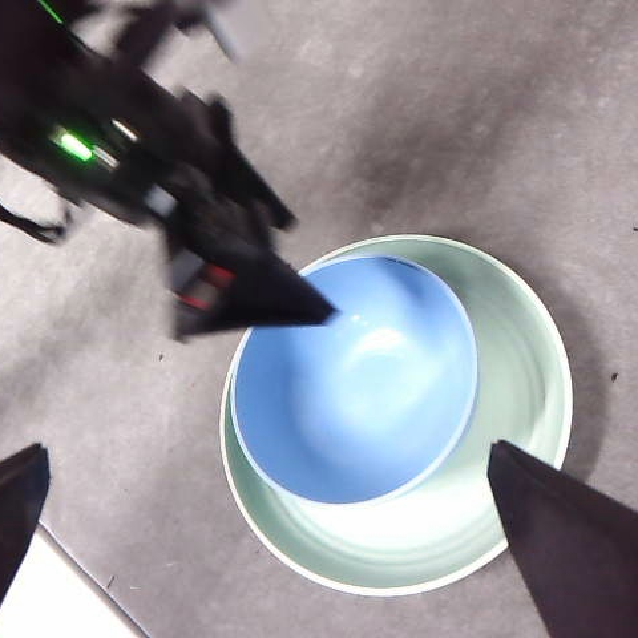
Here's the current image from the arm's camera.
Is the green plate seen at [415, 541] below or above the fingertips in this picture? In the picture, the green plate seen at [415, 541] is below the fingertips.
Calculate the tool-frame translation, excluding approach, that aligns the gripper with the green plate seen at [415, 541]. The gripper should go 7.6 cm to the right and 15.1 cm down.
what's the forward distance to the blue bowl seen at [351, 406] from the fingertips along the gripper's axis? 21.1 cm along the approach axis.
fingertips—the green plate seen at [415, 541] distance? 22.4 cm in a straight line.
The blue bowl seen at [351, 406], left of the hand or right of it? From what I can see, right.
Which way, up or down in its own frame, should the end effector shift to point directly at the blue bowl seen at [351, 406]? In the end effector's frame, pointing straight at the blue bowl seen at [351, 406] requires the gripper to move down.
